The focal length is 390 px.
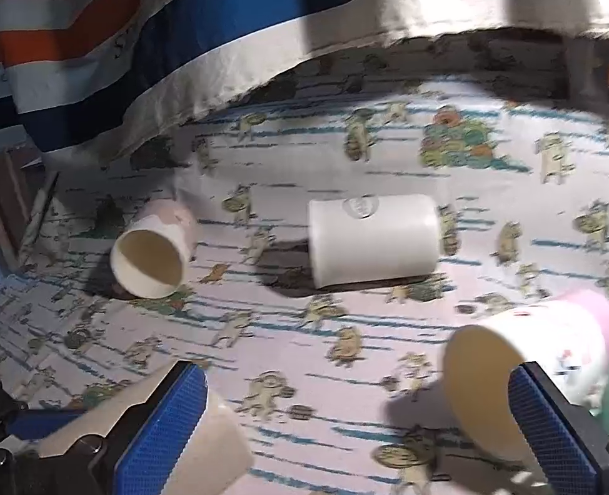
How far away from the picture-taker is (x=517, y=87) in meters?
0.36

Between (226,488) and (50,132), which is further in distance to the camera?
(50,132)

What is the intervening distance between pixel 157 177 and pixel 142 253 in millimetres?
140

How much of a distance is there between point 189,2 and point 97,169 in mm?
353

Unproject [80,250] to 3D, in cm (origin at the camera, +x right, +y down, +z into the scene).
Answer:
(-37.7, 0.3, 56.4)

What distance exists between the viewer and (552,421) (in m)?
0.07

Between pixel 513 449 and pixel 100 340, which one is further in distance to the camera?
pixel 100 340

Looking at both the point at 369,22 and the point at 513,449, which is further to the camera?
the point at 369,22

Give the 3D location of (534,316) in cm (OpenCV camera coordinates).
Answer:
(11.6, 3.5, 16.8)

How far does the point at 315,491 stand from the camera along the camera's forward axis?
0.18m

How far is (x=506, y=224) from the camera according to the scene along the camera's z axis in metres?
0.34

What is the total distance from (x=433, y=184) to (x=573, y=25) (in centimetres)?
20.9

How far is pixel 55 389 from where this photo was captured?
277 mm

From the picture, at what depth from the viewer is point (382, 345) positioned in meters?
0.28

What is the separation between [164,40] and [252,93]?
19.9cm

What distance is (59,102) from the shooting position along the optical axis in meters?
0.44

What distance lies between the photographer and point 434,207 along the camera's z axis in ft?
1.04
